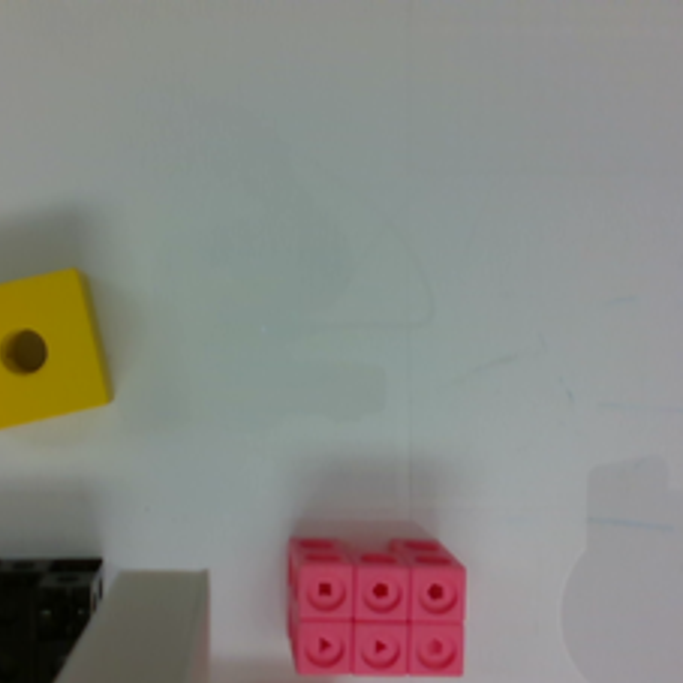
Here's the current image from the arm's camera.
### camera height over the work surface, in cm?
The camera is at 36 cm.

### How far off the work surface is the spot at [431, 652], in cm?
It's 4 cm up.

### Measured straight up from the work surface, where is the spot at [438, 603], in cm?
It's 4 cm up.

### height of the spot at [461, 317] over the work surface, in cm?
It's 0 cm up.

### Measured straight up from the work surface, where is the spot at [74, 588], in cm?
Its height is 3 cm.

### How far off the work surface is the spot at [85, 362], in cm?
Its height is 3 cm.

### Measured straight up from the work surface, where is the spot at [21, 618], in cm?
Its height is 4 cm.

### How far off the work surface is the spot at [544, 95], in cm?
Its height is 0 cm.

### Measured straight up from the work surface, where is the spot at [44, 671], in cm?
It's 4 cm up.

